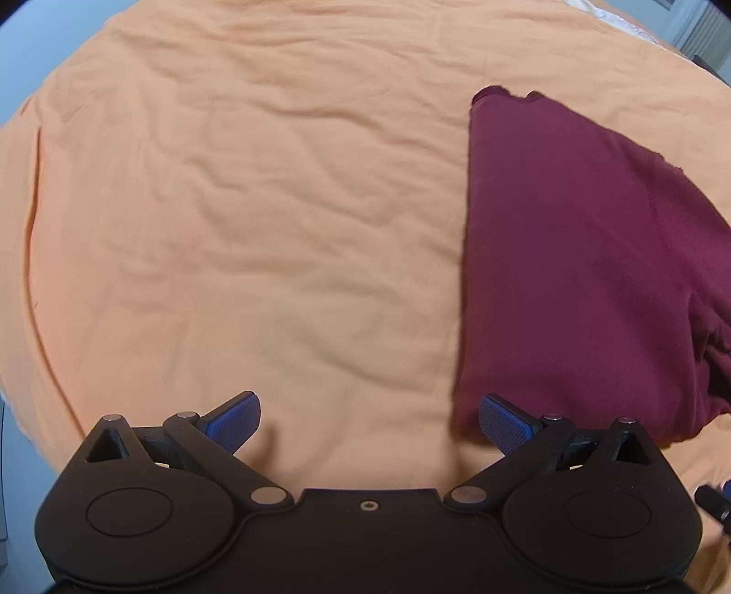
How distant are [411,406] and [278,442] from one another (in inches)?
3.41

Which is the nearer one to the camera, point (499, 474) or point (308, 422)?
point (499, 474)

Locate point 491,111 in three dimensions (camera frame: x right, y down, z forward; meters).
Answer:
(0.102, -0.174, 0.239)

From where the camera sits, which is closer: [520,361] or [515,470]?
[515,470]

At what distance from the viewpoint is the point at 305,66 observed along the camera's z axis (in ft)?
0.888

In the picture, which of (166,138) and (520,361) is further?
(166,138)

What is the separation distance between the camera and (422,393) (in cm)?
21.0

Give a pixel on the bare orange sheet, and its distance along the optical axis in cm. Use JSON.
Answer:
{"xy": [229, 206], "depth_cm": 23.4}

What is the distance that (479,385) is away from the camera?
0.185 meters

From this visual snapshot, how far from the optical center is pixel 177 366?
201mm

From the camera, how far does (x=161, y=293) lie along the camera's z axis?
8.36 inches

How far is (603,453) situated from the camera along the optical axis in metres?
0.070

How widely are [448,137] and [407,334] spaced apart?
169mm

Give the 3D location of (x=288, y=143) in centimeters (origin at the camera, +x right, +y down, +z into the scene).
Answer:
(-6.7, -14.1, 24.9)

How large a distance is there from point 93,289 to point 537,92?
1.405 ft

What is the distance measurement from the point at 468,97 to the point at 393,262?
187mm

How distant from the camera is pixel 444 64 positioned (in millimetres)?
271

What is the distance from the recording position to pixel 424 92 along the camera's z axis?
261 mm
